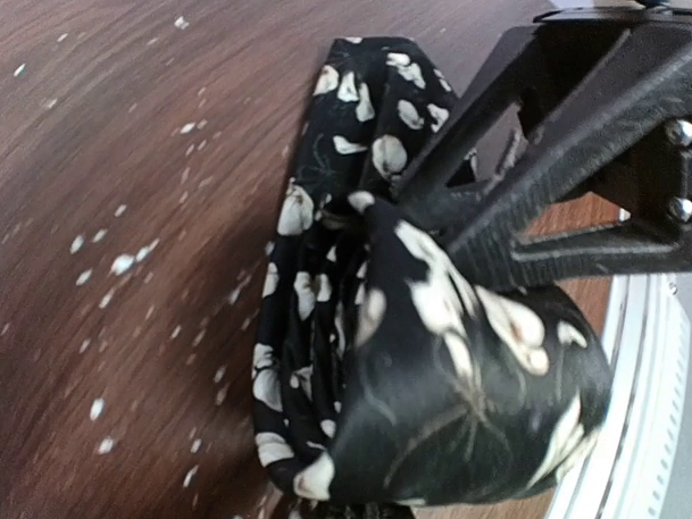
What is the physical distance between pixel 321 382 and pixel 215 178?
0.070 m

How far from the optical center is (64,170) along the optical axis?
0.308 ft

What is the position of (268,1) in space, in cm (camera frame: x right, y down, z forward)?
(-3.7, -11.9, 14.7)

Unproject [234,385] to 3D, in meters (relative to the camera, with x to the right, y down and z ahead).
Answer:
(-0.031, 0.034, 0.098)

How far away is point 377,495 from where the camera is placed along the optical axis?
55 mm

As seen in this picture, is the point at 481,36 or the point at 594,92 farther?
the point at 481,36

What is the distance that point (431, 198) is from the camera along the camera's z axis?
0.113m

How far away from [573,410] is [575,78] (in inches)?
3.96

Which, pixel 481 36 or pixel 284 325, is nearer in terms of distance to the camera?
pixel 284 325

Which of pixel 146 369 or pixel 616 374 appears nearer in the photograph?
pixel 146 369

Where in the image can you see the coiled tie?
[442,361]

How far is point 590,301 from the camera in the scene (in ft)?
0.565

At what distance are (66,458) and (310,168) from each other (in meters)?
0.114

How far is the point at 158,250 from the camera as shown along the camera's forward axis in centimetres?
10.0

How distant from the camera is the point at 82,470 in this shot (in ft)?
0.241

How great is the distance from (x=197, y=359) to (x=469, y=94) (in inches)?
4.36

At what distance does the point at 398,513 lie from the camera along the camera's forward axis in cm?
6.2

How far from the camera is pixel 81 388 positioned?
81 mm
